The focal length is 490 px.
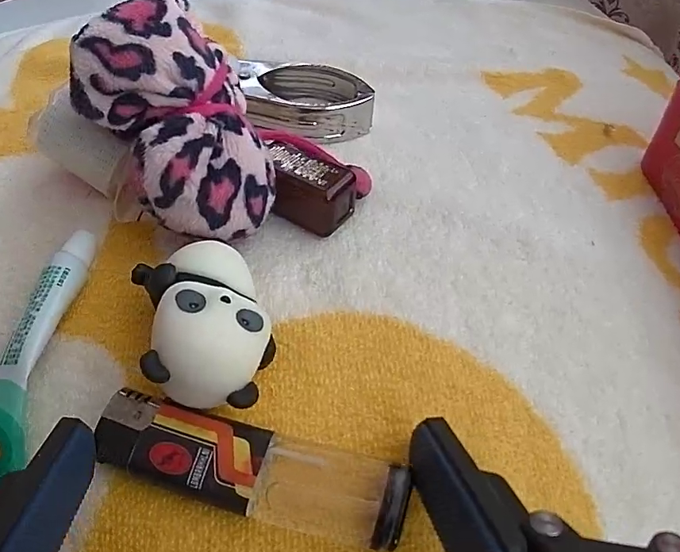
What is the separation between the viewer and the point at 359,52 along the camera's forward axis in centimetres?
25.7

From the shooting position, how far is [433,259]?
165 mm

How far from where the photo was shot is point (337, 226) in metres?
0.17

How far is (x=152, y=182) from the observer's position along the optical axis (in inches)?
5.22

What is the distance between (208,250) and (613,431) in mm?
135

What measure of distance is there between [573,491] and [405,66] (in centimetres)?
22.0

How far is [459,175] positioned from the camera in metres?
0.19

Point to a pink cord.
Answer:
(209, 100)

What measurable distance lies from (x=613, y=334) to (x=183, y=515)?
0.15 meters

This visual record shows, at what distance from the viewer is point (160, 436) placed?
11.0cm

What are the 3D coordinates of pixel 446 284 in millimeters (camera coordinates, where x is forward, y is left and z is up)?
(160, -35, -3)

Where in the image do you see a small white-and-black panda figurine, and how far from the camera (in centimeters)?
(205, 331), 11.4 centimeters

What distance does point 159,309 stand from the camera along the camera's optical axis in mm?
117

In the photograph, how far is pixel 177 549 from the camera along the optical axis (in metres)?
0.10

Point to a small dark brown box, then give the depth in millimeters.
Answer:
(311, 186), 158 millimeters

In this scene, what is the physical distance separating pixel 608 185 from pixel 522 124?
0.05 meters

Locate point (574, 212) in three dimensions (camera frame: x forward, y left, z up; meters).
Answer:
(0.186, -0.099, 0.026)

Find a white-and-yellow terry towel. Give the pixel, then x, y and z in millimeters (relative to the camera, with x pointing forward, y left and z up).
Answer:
(459, 134), at (212, -56, 64)

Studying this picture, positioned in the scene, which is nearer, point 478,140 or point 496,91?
point 478,140

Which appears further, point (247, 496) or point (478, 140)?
point (478, 140)

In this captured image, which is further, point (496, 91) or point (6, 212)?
point (496, 91)
